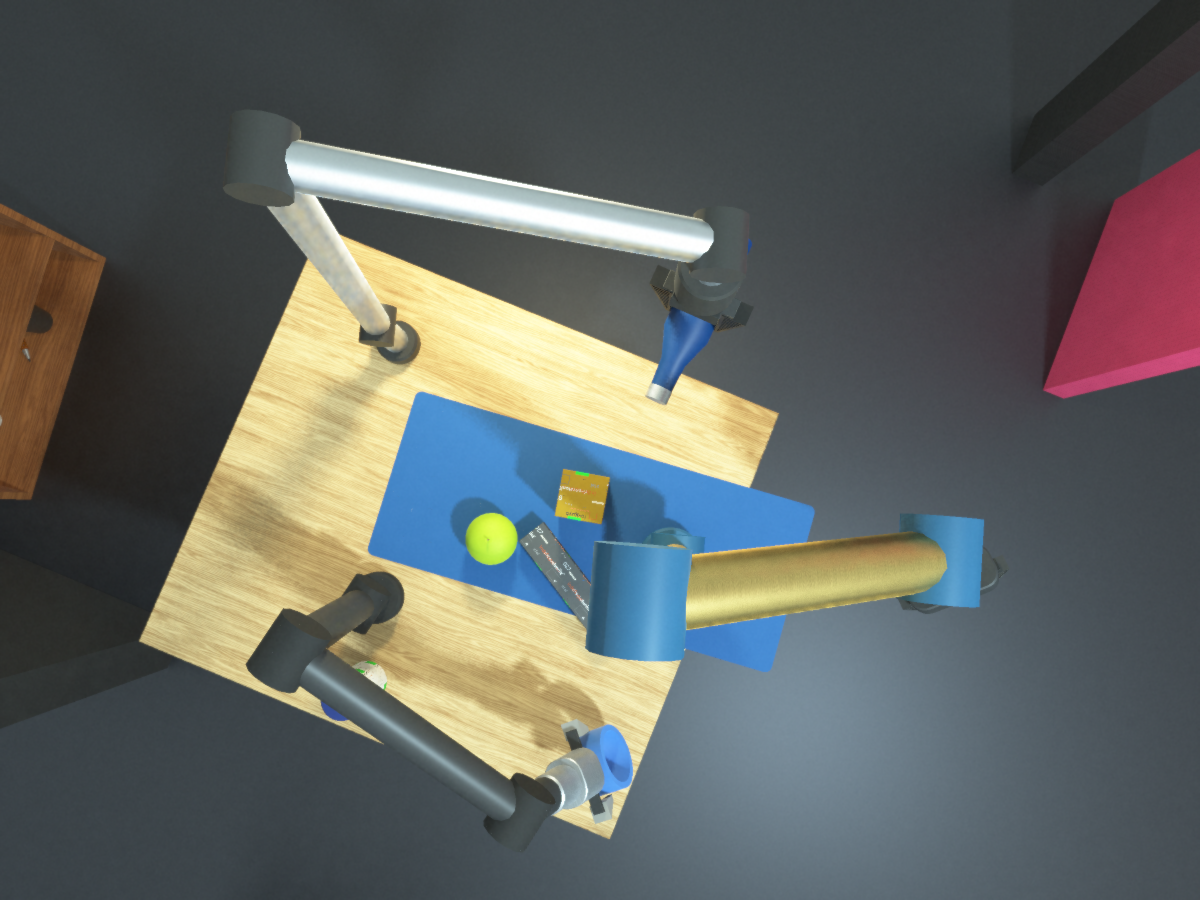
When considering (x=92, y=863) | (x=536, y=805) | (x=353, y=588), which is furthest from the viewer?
(x=92, y=863)

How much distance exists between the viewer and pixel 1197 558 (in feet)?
7.360

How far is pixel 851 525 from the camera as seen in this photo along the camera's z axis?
7.372ft

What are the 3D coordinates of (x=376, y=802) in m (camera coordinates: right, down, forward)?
(-0.550, 0.867, 2.197)

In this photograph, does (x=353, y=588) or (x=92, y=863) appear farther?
(x=92, y=863)

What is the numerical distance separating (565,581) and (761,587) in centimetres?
69.4

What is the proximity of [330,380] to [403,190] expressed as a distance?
82.7cm

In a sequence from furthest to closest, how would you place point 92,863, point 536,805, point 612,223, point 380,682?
point 92,863
point 380,682
point 536,805
point 612,223

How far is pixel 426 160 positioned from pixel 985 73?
4.829ft

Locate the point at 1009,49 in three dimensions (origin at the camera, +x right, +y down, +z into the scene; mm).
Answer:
(1069, -1046, 2333)

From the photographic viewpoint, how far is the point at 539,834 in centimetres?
219.3

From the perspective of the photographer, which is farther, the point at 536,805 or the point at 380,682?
the point at 380,682

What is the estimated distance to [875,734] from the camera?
2212 mm

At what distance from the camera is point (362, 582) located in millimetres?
1315

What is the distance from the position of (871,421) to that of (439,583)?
128.0 cm

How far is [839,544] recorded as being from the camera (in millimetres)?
834

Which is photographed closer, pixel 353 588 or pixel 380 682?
pixel 353 588

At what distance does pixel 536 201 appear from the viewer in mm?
747

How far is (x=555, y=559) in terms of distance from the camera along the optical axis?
1425 millimetres

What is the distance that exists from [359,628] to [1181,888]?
214.0 cm

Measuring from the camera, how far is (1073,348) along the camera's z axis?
2.193 metres

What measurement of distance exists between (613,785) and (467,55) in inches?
73.64

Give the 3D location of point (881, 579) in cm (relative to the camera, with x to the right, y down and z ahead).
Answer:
(26.3, 12.1, 83.6)
